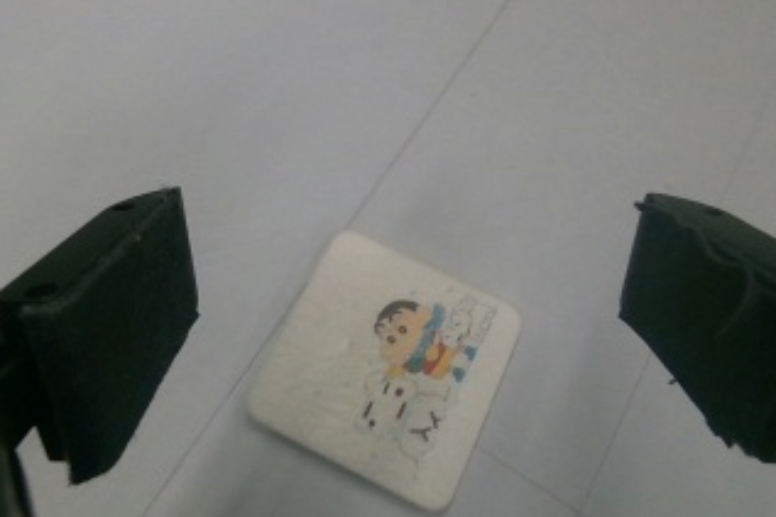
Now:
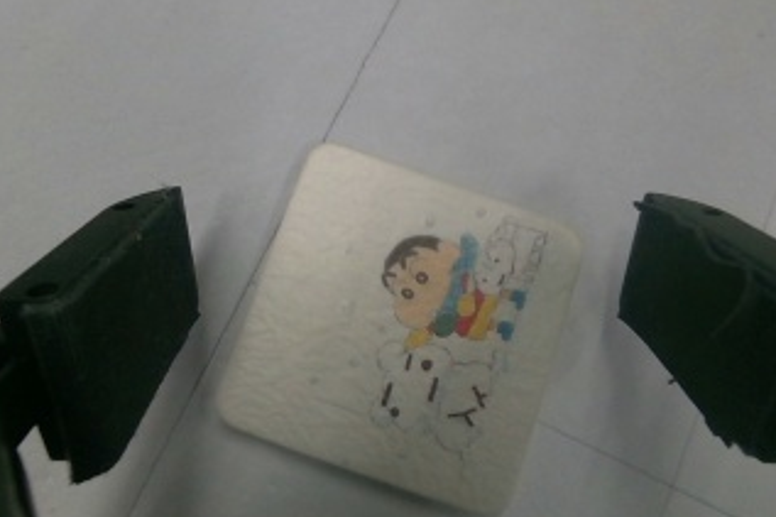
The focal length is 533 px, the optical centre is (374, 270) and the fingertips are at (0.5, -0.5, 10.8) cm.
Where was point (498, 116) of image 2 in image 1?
[472, 225]
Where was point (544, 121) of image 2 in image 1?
[505, 231]
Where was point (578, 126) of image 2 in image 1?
[530, 237]
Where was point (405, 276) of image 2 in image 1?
[391, 327]
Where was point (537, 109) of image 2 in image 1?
[501, 222]
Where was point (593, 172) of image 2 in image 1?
[537, 271]
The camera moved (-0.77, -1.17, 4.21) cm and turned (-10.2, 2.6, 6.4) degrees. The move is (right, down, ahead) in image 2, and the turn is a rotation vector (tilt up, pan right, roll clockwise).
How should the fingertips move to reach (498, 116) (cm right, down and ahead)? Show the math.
In image 1: (472, 225)
Lens distortion: small
With the camera's turn undone = (472, 225) rotated by (10.2, -2.6, -6.4) degrees = (439, 118)
Disparity in x = 439 - 498 = -59 px
Pixels from centre = 439 - 374 = 65 px
Depth = (focal length × move right - pixels from centre × move ahead) / disparity = (533 × (-0.77) - 65 × 4.21) / (-59) = (-410.41 - 273.65) / (-59) = -684.06 / (-59) = 11.6 cm
Right of the camera = (x - centre x) × depth / focal length = (498 - 374) × 11.6 / 533 = 2.7 cm
Down from the camera = (y - centre y) × depth / focal length = (116 - 270) × 11.6 / 533 = -3.4 cm
Offset = (right, down, depth) - fingertips = (2.7, -3.4, 11.6) - (0.5, -0.5, 10.8) = (2.2, -2.9, 0.8) cm
Would the fingertips close on that exact spot? no
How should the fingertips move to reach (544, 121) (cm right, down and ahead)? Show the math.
In image 1: (505, 231)
Lens distortion: small
With the camera's turn undone = (505, 231) rotated by (10.2, -2.6, -6.4) degrees = (473, 121)
Disparity in x = 473 - 544 = -71 px
Pixels from centre = 473 - 374 = 99 px
Depth = (focal length × move right - pixels from centre × move ahead) / disparity = (533 × (-0.77) - 99 × 4.21) / (-71) = (-410.41 - 416.79) / (-71) = -827.2 / (-71) = 11.7 cm
Right of the camera = (x - centre x) × depth / focal length = (544 - 374) × 11.7 / 533 = 3.7 cm
Down from the camera = (y - centre y) × depth / focal length = (121 - 270) × 11.7 / 533 = -3.3 cm
Offset = (right, down, depth) - fingertips = (3.7, -3.3, 11.7) - (0.5, -0.5, 10.8) = (3.2, -2.8, 0.9) cm
Would the fingertips close on that exact spot? no
